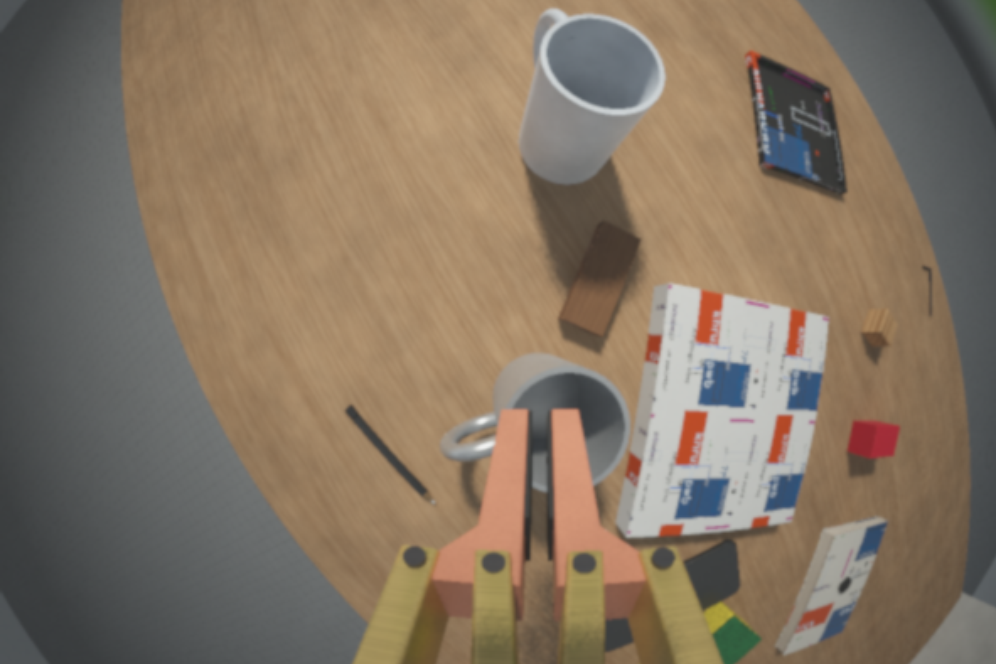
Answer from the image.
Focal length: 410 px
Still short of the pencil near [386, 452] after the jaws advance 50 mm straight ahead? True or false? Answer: true
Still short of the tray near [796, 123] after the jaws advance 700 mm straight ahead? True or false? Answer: false
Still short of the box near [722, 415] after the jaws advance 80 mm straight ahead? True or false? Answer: true
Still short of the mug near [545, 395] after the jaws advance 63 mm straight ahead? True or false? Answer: true
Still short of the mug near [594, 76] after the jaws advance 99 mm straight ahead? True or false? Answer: true
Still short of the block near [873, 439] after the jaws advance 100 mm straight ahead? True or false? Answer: true
